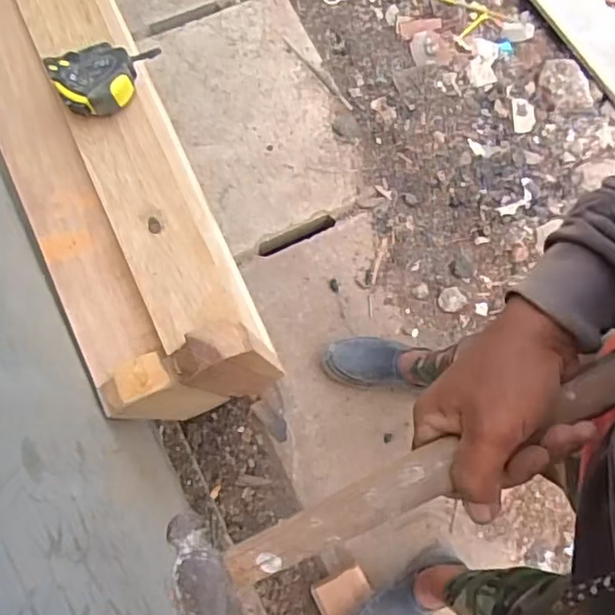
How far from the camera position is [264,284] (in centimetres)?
134.2

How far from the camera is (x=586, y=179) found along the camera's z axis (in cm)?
141.2

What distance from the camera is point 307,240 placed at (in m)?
1.381

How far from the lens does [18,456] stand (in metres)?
0.443

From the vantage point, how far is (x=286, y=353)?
131.5 centimetres

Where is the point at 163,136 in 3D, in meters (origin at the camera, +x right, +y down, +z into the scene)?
(-0.314, -0.374, 1.340)

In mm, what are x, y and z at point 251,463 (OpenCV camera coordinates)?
(-117, 325, 1272)

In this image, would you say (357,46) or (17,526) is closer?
(17,526)

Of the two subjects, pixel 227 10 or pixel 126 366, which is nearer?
pixel 126 366

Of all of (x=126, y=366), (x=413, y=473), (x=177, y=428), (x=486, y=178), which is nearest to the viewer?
(x=413, y=473)

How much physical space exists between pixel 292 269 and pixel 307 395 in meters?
0.280

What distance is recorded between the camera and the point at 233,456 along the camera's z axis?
1.271 metres

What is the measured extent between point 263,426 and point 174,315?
1.811 ft

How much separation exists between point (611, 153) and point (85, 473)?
53.13 inches

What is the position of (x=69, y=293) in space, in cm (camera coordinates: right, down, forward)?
(-32.1, -1.8, 82.3)

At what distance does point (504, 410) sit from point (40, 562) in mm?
316

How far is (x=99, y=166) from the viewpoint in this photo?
84.1 cm

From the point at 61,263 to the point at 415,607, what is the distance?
889mm

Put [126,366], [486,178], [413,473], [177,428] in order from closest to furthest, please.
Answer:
[413,473]
[126,366]
[177,428]
[486,178]

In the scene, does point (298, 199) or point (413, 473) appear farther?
point (298, 199)

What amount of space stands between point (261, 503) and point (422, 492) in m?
0.939

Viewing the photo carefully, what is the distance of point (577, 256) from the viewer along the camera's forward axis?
1.249 ft

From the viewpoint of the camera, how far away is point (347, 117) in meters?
1.455
